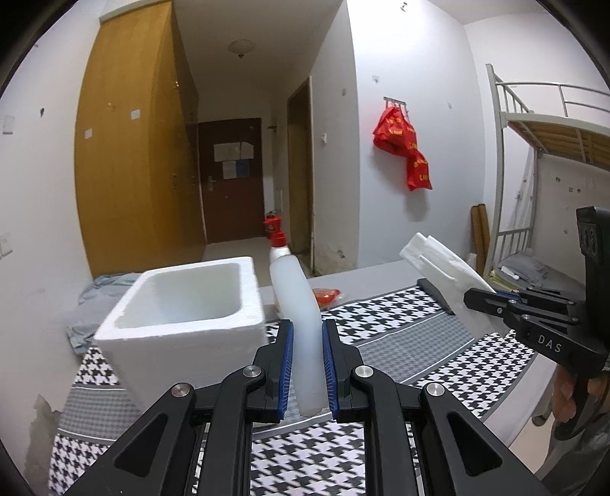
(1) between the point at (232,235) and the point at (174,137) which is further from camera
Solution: the point at (232,235)
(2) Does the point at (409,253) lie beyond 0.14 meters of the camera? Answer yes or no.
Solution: yes
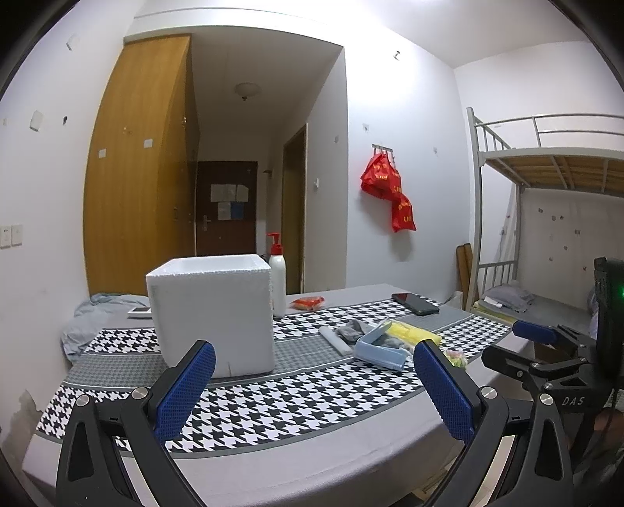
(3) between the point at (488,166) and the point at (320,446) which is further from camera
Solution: the point at (488,166)
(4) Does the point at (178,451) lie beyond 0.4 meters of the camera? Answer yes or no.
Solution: no
